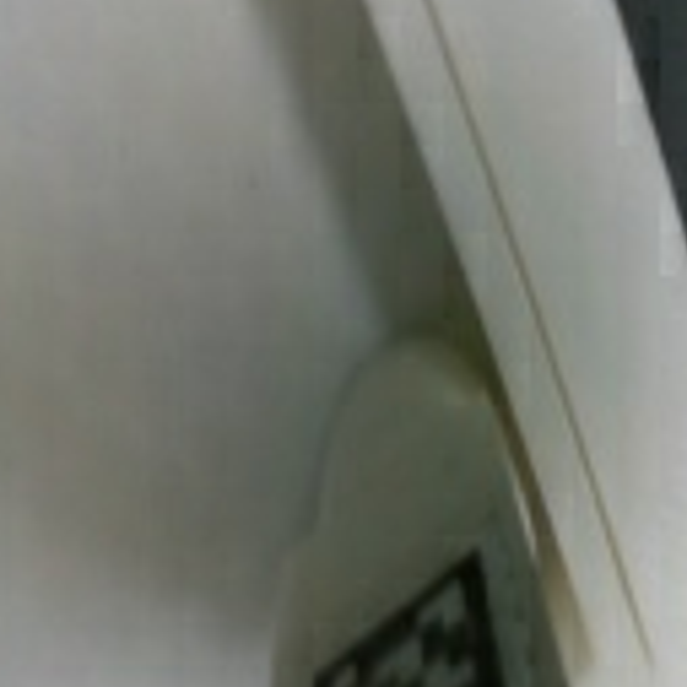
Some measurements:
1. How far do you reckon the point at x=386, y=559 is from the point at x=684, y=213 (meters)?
Close to 0.072 meters.
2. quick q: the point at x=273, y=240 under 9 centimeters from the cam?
No
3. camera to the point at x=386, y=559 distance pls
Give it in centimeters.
The point at x=386, y=559 sits about 10.3 centimeters away.
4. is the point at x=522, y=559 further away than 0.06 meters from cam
Yes
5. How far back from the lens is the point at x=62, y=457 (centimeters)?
It's 14.4 centimeters away.
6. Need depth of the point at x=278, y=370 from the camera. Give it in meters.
Roughly 0.141 meters from the viewpoint.
